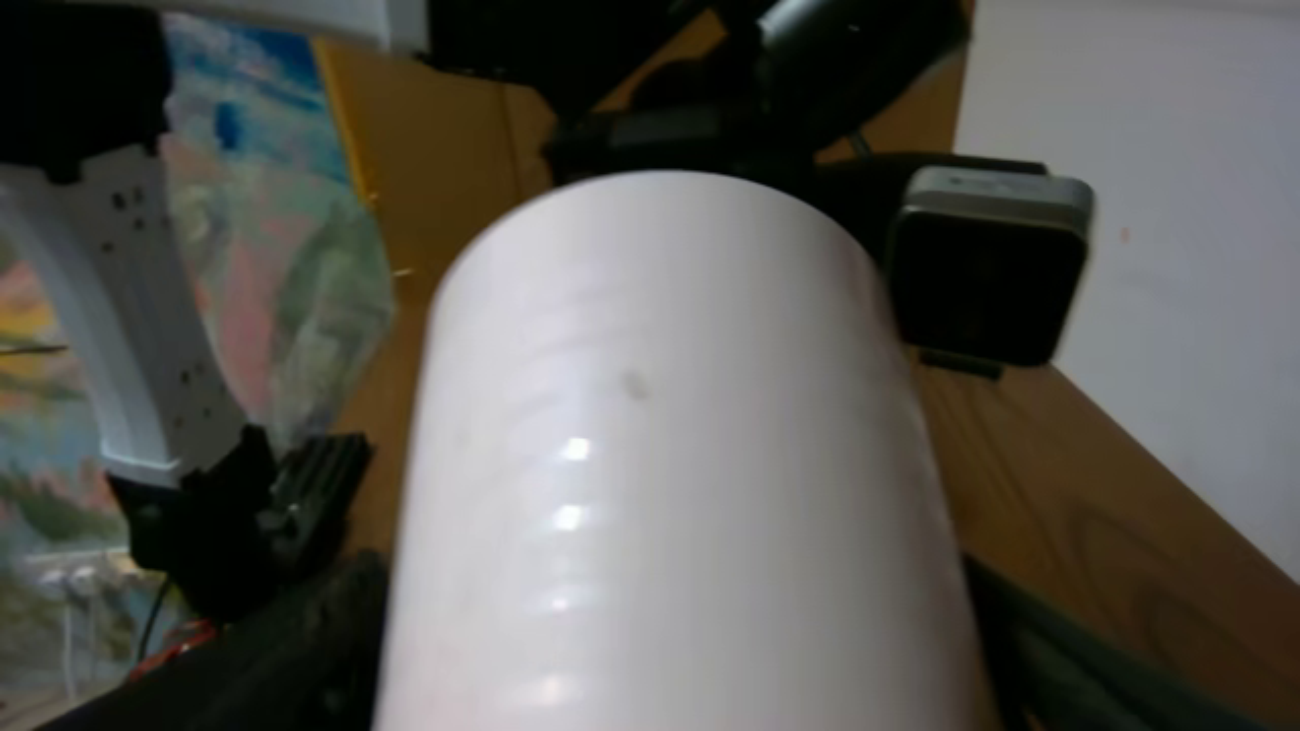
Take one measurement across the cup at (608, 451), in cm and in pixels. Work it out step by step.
Physical span ≈ 7.0 cm
Endpoints: (411, 451), (931, 451)
Span in pixels = 931 − 411 = 520 px
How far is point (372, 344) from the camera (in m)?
1.076
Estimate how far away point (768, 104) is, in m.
0.216
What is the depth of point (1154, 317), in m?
0.569
